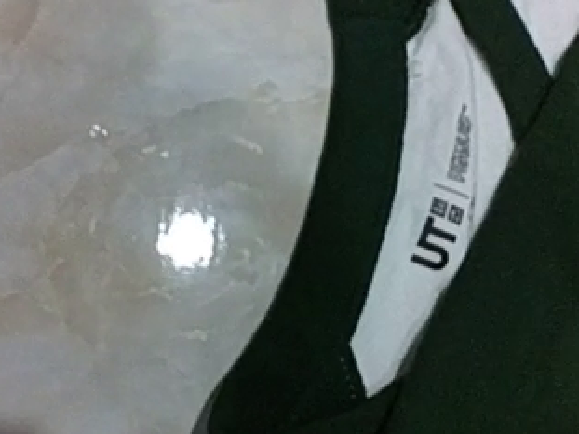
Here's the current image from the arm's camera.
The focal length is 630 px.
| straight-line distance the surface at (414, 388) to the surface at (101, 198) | 0.096 m |
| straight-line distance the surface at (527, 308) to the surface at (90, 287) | 0.122 m |
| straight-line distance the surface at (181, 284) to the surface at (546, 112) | 0.132 m |
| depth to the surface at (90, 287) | 0.155 m |
